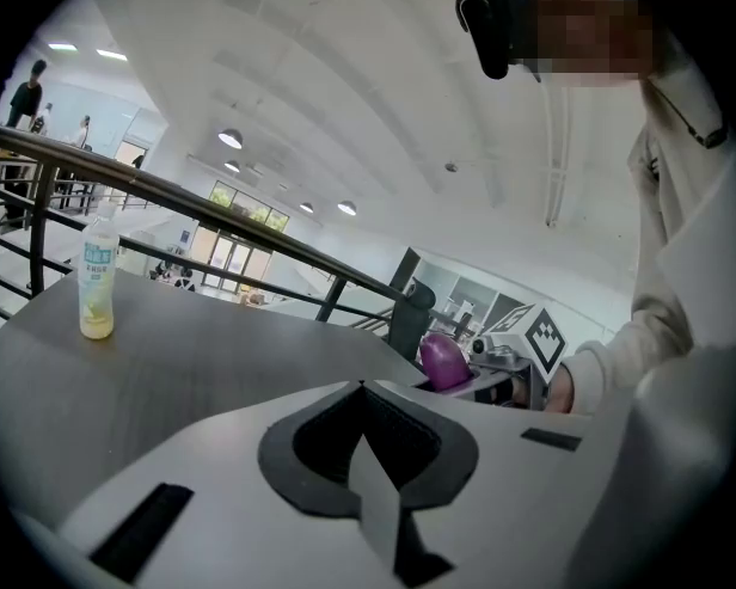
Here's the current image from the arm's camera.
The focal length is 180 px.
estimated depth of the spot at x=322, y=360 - 51 centimetres.
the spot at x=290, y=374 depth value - 38 centimetres.
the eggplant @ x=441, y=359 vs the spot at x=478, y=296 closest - The eggplant @ x=441, y=359.
